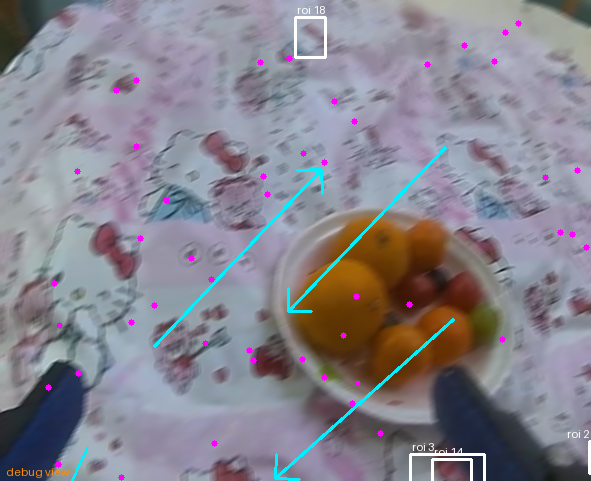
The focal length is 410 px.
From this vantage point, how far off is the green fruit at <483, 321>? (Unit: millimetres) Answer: Depth: 297 millimeters.
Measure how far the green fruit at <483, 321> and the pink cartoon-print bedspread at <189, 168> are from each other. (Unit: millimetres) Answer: The distance is about 292 millimeters.
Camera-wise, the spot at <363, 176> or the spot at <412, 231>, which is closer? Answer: The spot at <412, 231> is closest.
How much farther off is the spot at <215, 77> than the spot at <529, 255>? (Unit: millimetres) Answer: by 123 millimeters
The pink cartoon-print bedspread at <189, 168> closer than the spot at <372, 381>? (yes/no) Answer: no
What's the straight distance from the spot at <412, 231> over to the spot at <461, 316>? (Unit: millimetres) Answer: 85 millimeters or so.
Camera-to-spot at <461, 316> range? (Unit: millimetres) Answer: Roughly 292 millimeters from the viewpoint.
